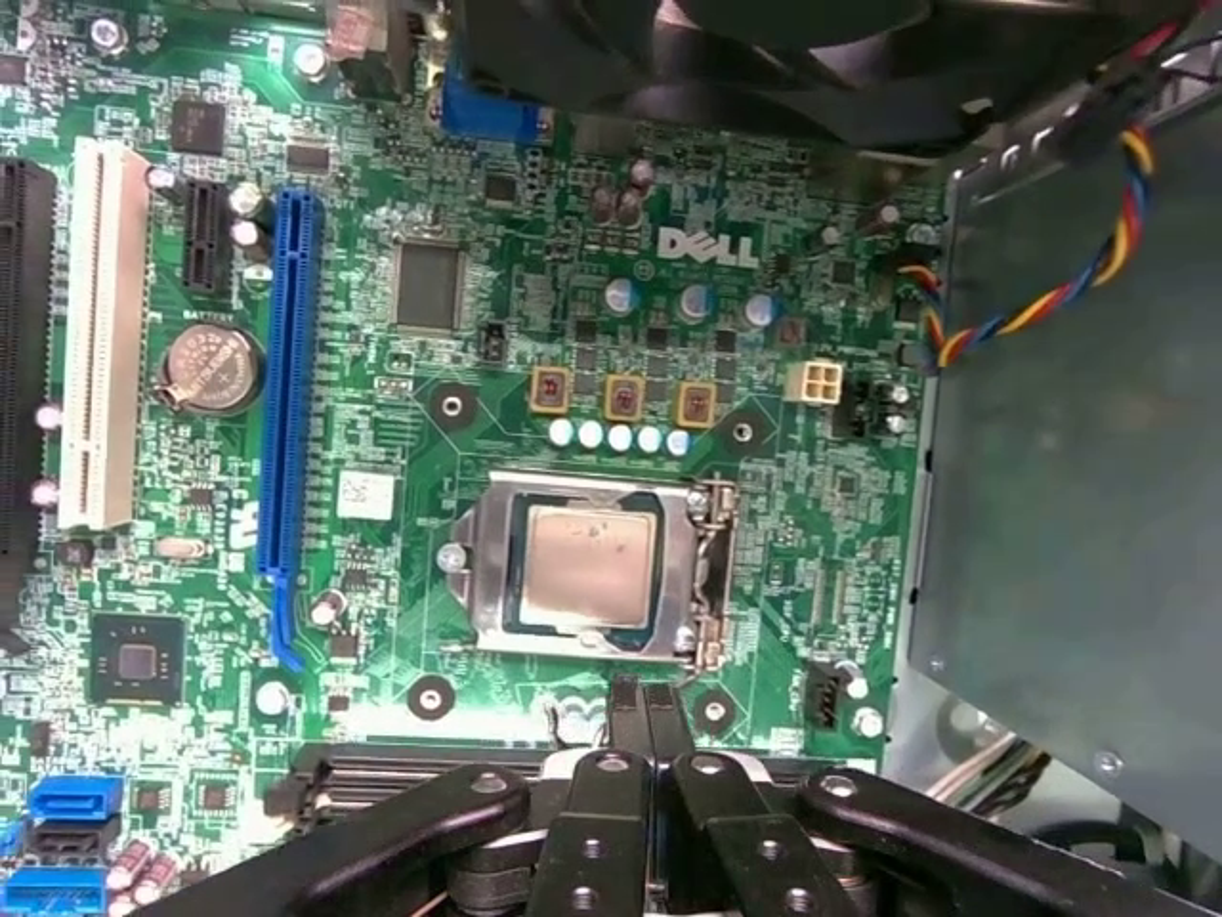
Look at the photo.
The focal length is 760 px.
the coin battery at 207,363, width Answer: Maybe 0.9 in.
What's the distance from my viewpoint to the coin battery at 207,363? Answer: The depth is 7.0 in.
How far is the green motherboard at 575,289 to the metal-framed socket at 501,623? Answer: That's roughly 3.4 in.
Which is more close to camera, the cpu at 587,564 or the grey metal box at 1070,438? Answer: Should be the grey metal box.
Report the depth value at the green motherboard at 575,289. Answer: Roughly 7.6 in.
